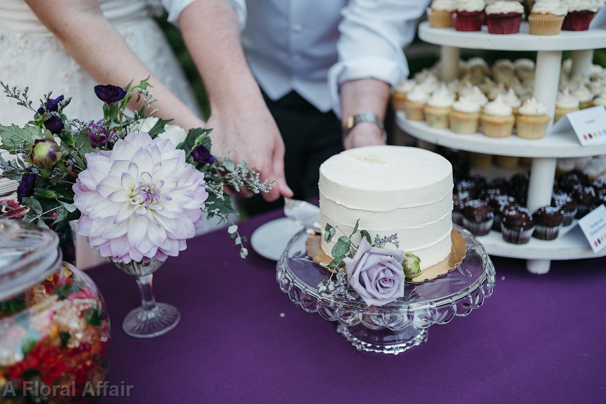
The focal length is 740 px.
Could you check which is nearer to the camera, the glass cake stand at x=394, y=315 or the shirt cuff at x=363, y=72? Answer in a sentence.
Comparing how far the glass cake stand at x=394, y=315 and the shirt cuff at x=363, y=72 are from the camera, the nearer is the glass cake stand.
Could you check which is nearer to the camera, the white frosted cake or point x=562, y=147? Answer in a sentence.
Comparing how far the white frosted cake and point x=562, y=147 are from the camera, the nearer is the white frosted cake.
Could you check which is nearer to the camera, the glass goblet vase or the floral arrangement at x=369, y=266? Answer in a sentence.
Comparing how far the glass goblet vase and the floral arrangement at x=369, y=266 are from the camera, the nearer is the floral arrangement.
